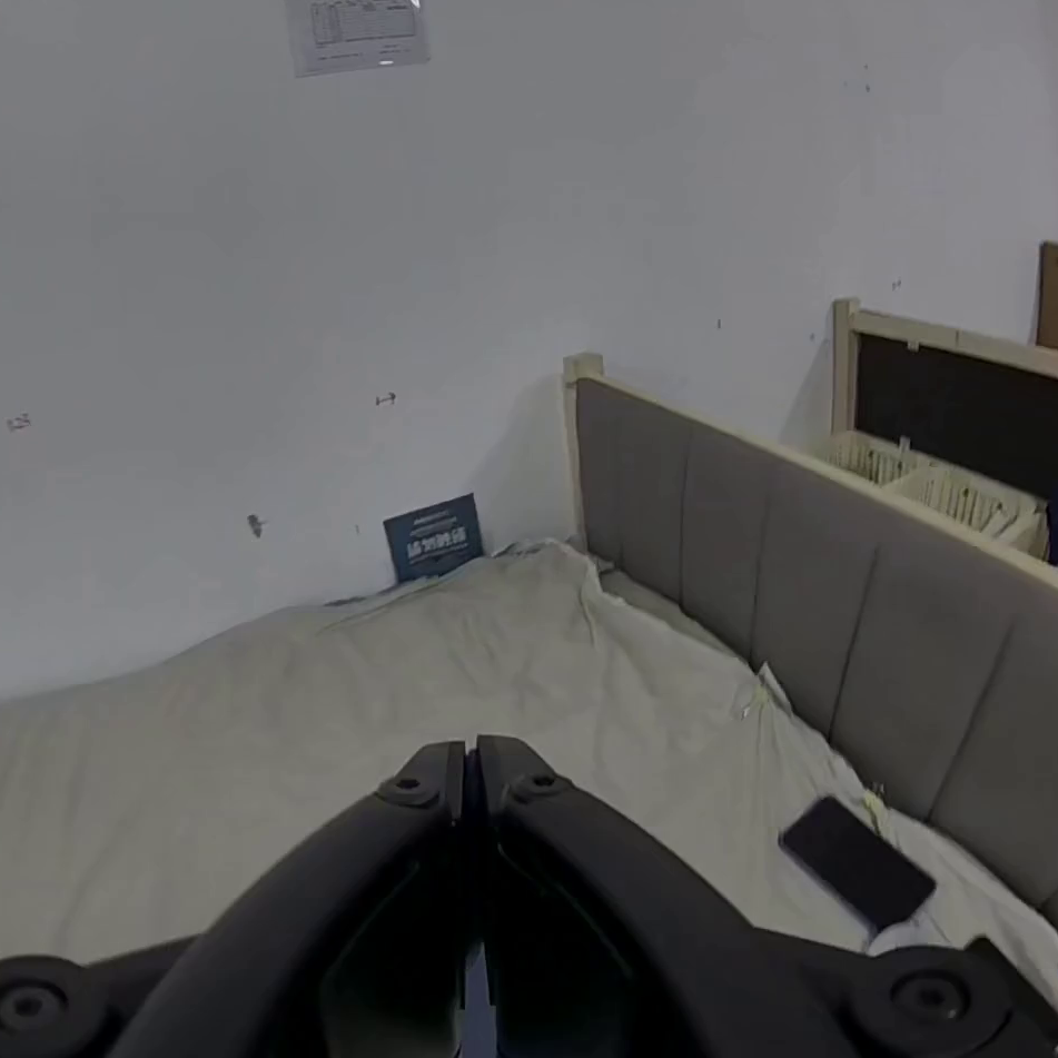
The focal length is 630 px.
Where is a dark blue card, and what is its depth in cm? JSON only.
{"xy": [434, 539], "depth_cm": 117.4}
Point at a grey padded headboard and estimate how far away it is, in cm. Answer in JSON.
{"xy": [909, 686], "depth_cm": 49.5}
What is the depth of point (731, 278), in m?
1.261
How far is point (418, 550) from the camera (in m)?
1.169
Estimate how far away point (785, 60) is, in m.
1.149
